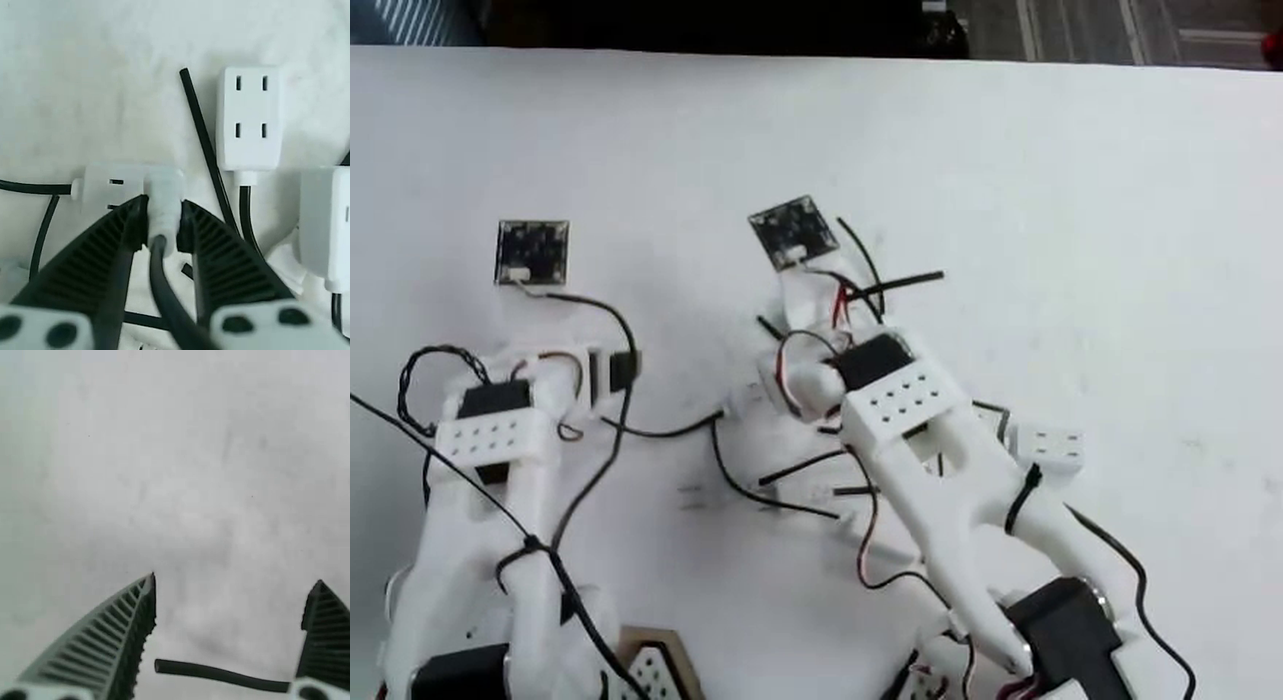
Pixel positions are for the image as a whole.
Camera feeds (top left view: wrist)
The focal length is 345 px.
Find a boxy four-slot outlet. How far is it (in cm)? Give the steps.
Pixel: (250, 117)
Edge pixels: (249, 67), (249, 170)
Size in the image = 170 − 67 = 103 px
Real size ≈ 4.8 cm
Distance = focal length × real size / size in the image = 345 × 4.8 / 103 = 16.1 cm
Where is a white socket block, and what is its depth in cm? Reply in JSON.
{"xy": [107, 188], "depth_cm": 18.7}
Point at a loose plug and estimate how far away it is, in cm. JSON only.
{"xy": [7, 277], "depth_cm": 18.5}
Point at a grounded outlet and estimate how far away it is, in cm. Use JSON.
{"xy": [338, 217], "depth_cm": 14.8}
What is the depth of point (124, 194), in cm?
18.5
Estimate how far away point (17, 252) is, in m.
0.189
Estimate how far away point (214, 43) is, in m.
0.186
